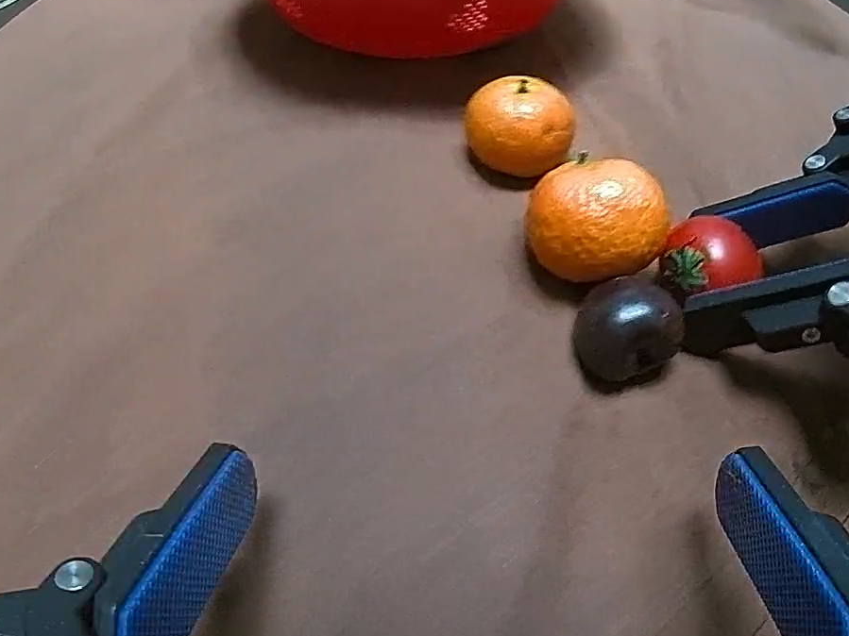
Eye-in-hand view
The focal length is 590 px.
width of the plum more than 5.4 centimeters? Reply YES or NO.
NO

Going by the photo, to move the tomato located at 720,249 to where the red bowl located at 407,4 is, would you go right or left?
Left

Camera directions only: what left/right, up/down and forward/back move takes the plum located at 627,328 to the red bowl located at 407,4? Use cm.
6.4 centimeters left / 11.6 centimeters up / 5.5 centimeters forward

Image question: is the tomato located at 720,249 up or down from the red bowl located at 407,4?
Down

